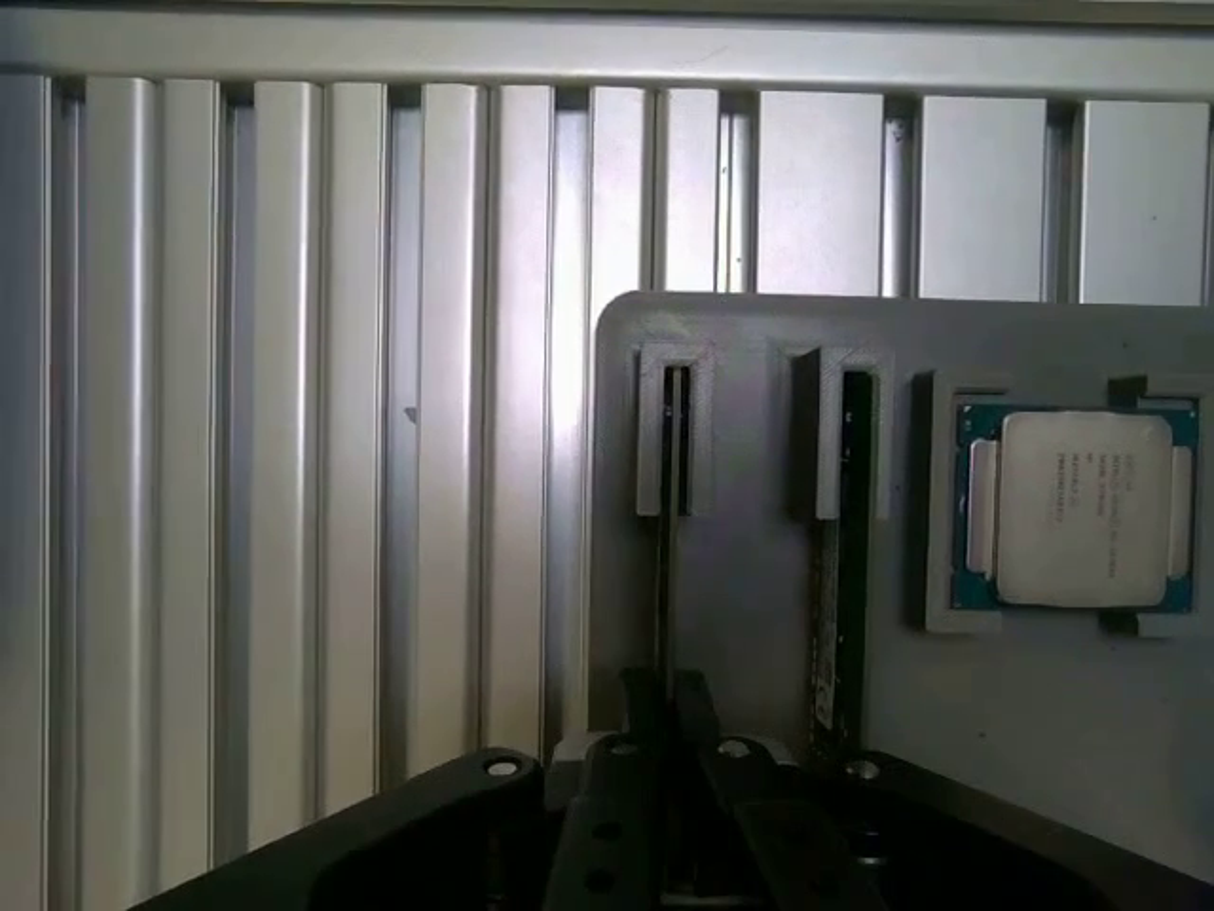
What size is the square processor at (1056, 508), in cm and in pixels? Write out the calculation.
Actual size: about 5.2 cm
Opposite edges: (956, 506), (1192, 511)
Size in pixels = sqrt((1192 - 956)^2 + (511 - 506)^2) = 236 px
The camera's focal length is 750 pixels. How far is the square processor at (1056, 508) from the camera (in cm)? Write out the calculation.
Depth = focal length * actual size / size in pixels = 750 * 5.2 / 236 = 16.5 cm
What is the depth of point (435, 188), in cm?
18.0
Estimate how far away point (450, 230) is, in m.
0.180
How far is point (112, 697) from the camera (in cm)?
17.9
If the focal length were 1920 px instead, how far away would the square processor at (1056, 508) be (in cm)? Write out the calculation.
Depth = focal length * actual size / size in pixels = 1920 * 5.2 / 236 = 42.3 cm
